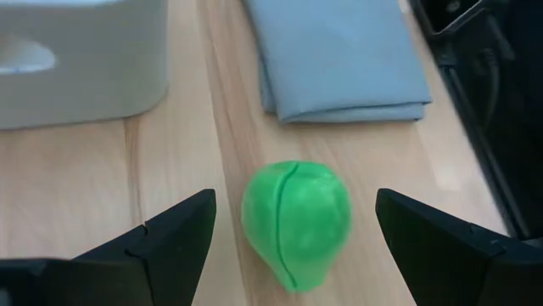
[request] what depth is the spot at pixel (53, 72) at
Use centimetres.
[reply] 9 cm.
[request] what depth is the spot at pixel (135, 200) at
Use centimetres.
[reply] 13 cm.
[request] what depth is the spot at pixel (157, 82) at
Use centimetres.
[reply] 13 cm.
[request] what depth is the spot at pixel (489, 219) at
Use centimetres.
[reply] 18 cm.
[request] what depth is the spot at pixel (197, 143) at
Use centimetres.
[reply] 15 cm.
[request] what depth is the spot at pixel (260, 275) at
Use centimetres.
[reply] 14 cm.
